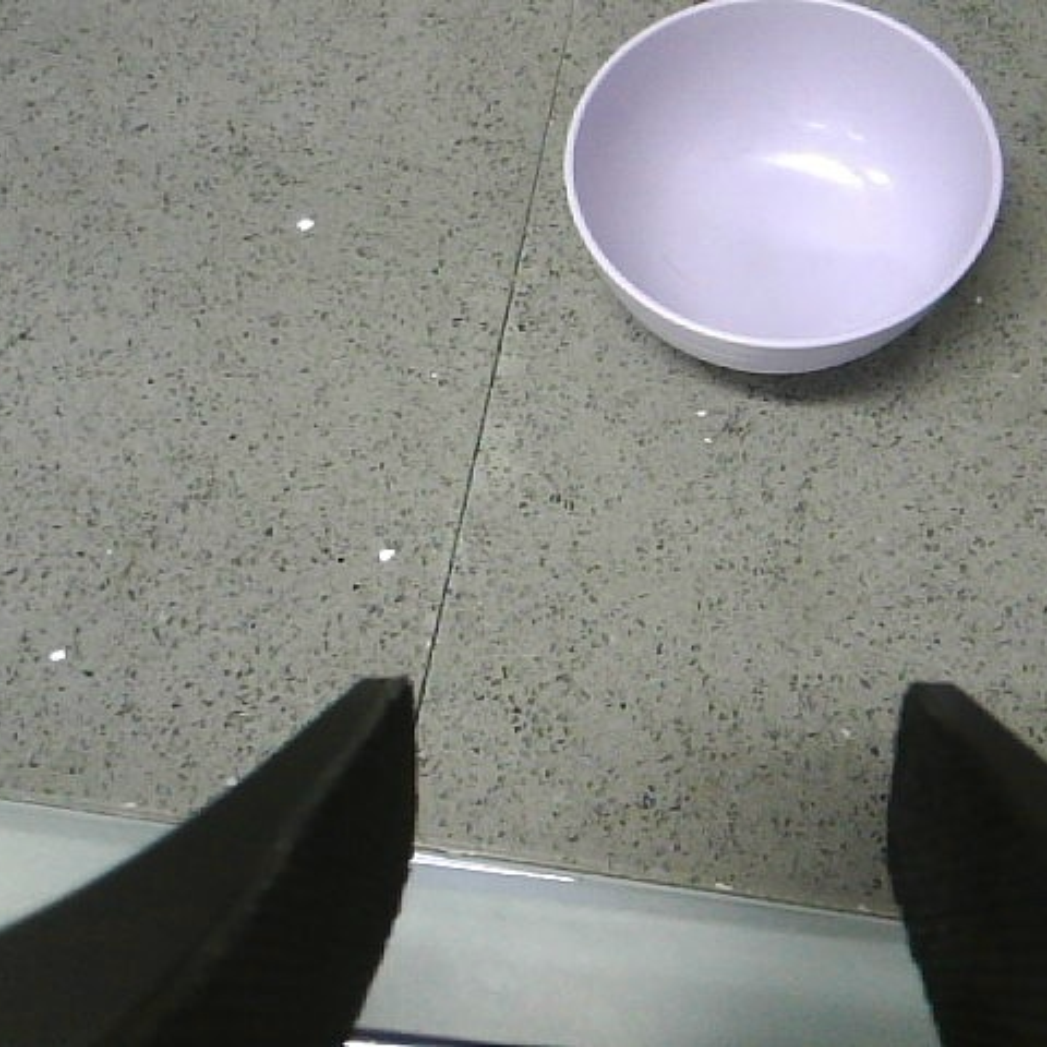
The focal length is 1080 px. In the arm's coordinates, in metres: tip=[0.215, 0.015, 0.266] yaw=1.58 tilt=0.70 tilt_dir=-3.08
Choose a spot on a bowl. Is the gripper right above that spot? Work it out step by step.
Bowl: pixel (786, 162)
Where the gripper would land: (680, 825)
Gap right in the picture ≈ 0.036 m
Gap up in the picture ≈ 0.222 m
Picture right, in the arm's axes = (cos(yaw), sin(yaw)) = (cos(1.58), sin(1.58)) = (-0.009, 1.000)
Picture up, in the arm's axes = (-sin(yaw), cos(yaw)) = (-1.000, -0.009)
Move = gap right × picture right + gap up × picture up = 0.036 × (-0.009, 1.000) + 0.222 × (-1.000, -0.009) = (-0.222, 0.034) m
Goal = tip + move = (0.215, 0.015) + (-0.222, 0.034) = (-0.007, 0.049) m
Length of the move = √((-0.222)² + 0.034²) = 0.225 m
Lined up (within 0.02 m)? 0.225 ≥ 0.02, so no
